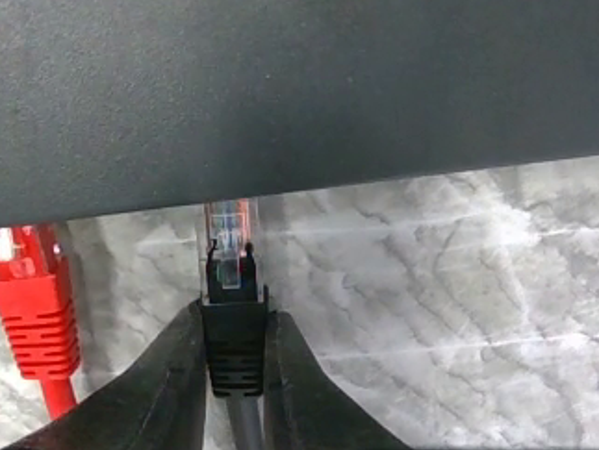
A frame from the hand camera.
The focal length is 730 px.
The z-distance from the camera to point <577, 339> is 6 in.
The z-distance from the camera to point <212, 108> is 4 in.
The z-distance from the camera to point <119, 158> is 4 in.
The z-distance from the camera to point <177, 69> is 4 in.
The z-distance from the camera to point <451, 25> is 4 in.
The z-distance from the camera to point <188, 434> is 4 in.
